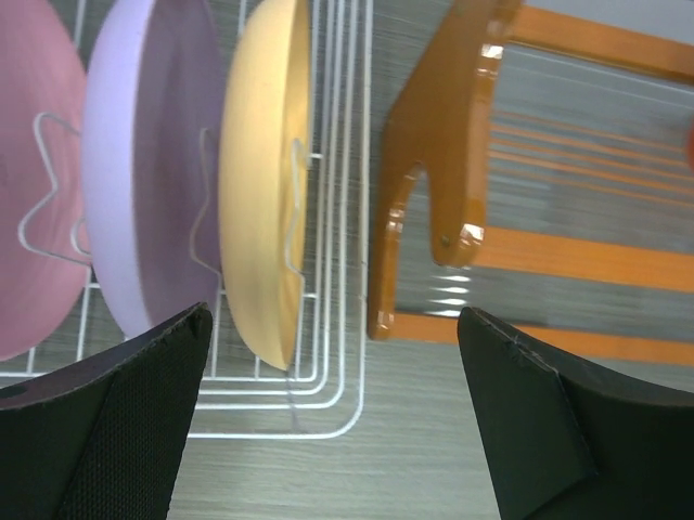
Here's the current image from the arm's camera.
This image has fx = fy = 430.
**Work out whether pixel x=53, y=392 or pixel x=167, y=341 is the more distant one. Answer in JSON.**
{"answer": "pixel x=167, y=341"}

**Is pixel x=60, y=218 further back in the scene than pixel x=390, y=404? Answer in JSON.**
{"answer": false}

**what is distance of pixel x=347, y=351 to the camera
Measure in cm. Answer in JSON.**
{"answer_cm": 34.0}

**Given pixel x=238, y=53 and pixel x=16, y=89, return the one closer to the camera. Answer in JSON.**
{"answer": "pixel x=238, y=53"}

